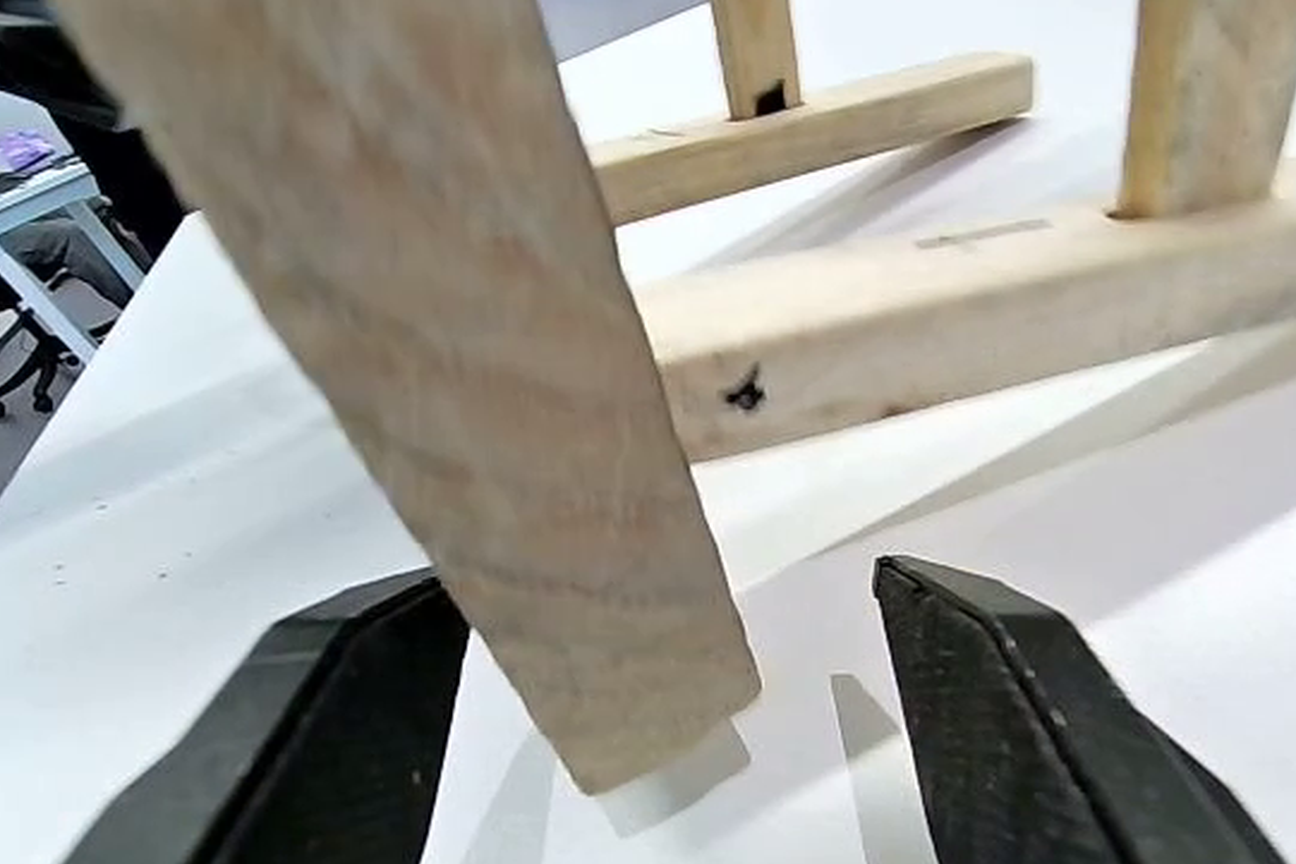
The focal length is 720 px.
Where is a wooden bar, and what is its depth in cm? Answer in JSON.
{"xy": [370, 132], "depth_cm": 6.2}
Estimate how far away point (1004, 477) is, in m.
0.143
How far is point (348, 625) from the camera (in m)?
0.071
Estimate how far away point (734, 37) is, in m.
0.236
